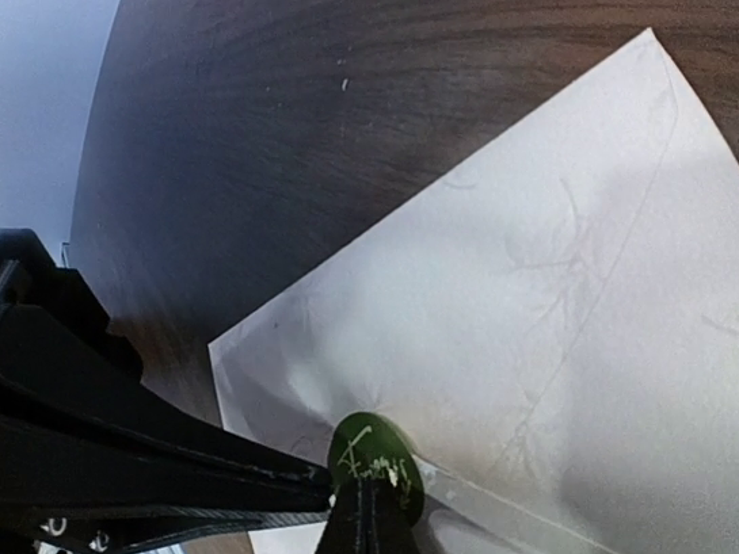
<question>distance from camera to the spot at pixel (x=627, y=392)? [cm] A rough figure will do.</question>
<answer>6</answer>
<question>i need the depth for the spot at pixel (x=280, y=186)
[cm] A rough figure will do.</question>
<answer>13</answer>
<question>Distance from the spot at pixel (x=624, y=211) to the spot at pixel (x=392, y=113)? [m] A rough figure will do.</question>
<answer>0.06</answer>
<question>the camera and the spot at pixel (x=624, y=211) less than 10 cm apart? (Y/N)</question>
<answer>Y</answer>
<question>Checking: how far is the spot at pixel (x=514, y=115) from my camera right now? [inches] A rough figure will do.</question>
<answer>3</answer>
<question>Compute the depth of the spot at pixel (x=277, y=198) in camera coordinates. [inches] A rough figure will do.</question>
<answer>5</answer>
